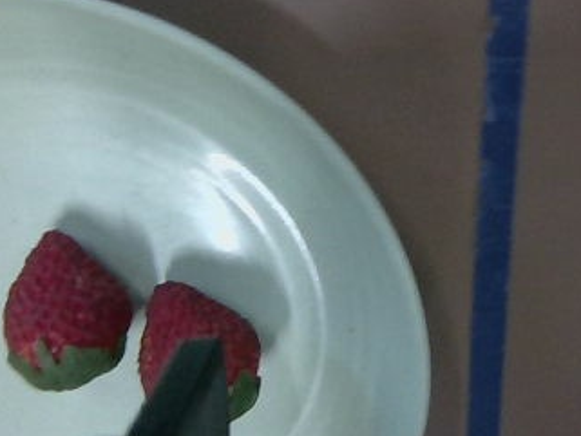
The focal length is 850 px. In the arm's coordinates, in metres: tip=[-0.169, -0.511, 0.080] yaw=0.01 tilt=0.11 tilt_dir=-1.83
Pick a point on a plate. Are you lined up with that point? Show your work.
Plate: at (4, 129)
Going straight down, the gripper lands at: (470, 221)
Offset right in the image ≈ -0.119 m
Offset up in the image ≈ 0.029 m
Image right, in the arm's axes = (cos(yaw), sin(yaw)) = (cos(0.01), sin(0.01)) = (1.000, 0.010)
Image up, in the arm's axes = (-sin(yaw), cos(yaw)) = (-0.010, 1.000)
Move = offset right × image right + offset up × image up = -0.119 × (1.000, 0.010) + 0.029 × (-0.010, 1.000) = (-0.119, 0.028) m
Goal = tip + move = (-0.169, -0.511) + (-0.119, 0.028) = (-0.288, -0.483) m
Length of the move = √((-0.119)² + 0.028²) = 0.122 m
Lined up (within 0.02 m)? 0.122 ≥ 0.02, so no
